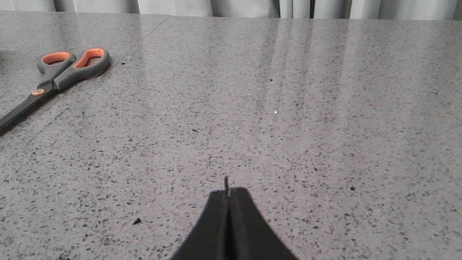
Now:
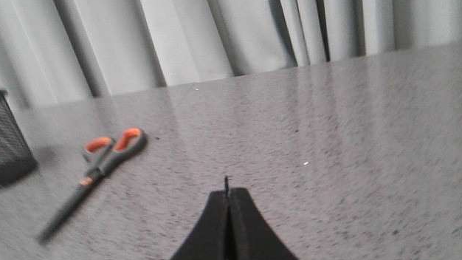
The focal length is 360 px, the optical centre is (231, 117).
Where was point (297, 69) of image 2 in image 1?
[279, 20]
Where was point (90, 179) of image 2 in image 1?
[42, 92]
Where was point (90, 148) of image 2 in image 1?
[46, 60]
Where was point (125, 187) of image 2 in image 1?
[80, 105]
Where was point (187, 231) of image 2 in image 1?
[144, 158]
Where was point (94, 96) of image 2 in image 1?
[58, 10]
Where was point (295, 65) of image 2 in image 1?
[278, 16]
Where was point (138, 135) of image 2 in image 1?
[102, 56]
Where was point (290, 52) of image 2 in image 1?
[275, 2]
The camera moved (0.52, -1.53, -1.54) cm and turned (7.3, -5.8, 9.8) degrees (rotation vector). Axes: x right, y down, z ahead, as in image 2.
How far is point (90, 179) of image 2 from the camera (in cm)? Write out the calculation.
Same point in image 1: (42, 92)
Lens distortion: small
Corrected for the turn = (42, 92) rotated by (-7.3, 5.8, -9.8) degrees = (88, 166)
Shift in y = 166 - 179 = -13 px
Pixels from centre = 166 - 117 = 49 px
Depth = (focal length * move down - pixels from centre * move ahead) / shift = (360 * (-1.53) - 49 * (-1.54)) / (-13) = (-550.8 - (-75.46)) / (-13) = -475.34 / (-13) = 36.6 cm
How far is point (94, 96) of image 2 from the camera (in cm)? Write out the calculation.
Same point in image 1: (58, 10)
Lens distortion: small
Corrected for the turn = (58, 10) rotated by (-7.3, 5.8, -9.8) degrees = (94, 87)
Shift in y = 87 - 96 = -9 px, too small to triangulate
Depth ~ 75.4 cm
